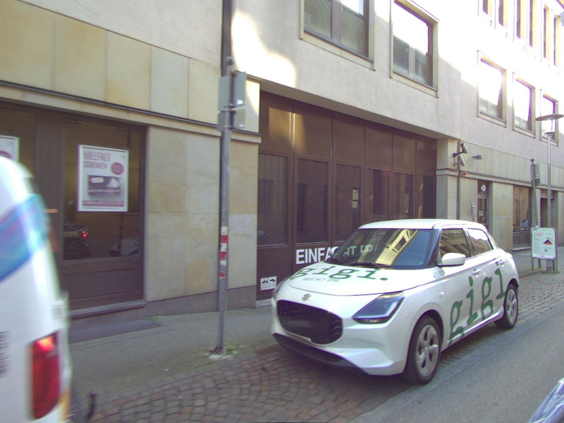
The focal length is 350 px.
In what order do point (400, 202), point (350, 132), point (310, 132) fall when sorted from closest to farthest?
point (310, 132), point (350, 132), point (400, 202)

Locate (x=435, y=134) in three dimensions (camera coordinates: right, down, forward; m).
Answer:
(4.87, -2.35, 10.98)

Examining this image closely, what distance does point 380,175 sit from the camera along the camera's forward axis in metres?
9.54

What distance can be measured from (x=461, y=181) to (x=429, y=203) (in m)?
1.33

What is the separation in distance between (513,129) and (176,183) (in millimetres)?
13977

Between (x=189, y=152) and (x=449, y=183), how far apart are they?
8.62 meters

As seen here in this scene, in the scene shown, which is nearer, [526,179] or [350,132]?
[350,132]

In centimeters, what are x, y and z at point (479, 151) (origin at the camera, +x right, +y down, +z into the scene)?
(687, -201, 1203)

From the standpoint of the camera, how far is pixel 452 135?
11.0 meters

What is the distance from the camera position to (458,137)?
1129cm

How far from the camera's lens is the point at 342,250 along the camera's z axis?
4485 millimetres

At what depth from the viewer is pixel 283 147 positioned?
7.44 metres

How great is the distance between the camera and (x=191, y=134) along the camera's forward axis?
570 cm

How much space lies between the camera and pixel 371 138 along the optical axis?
9.22 metres

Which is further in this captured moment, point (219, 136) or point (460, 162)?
point (460, 162)

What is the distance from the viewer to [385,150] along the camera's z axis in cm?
954

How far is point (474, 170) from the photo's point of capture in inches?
464

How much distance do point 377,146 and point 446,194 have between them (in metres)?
3.36

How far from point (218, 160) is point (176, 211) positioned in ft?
3.69

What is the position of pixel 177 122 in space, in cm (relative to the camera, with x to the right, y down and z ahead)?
(-165, -134, 552)

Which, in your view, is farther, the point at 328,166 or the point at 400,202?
the point at 400,202

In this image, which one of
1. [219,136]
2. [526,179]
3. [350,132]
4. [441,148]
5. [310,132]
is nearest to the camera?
[219,136]

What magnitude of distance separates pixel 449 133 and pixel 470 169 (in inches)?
64.9
